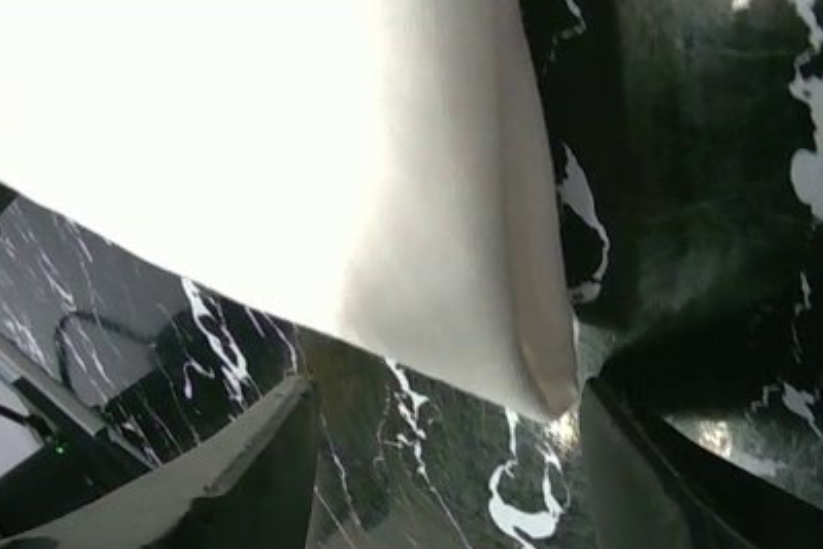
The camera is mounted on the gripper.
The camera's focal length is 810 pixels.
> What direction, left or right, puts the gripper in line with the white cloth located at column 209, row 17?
Left
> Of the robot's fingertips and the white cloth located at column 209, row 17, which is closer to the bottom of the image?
The robot's fingertips
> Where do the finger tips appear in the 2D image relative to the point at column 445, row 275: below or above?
Below
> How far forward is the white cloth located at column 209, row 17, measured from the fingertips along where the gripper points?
4.2 centimeters
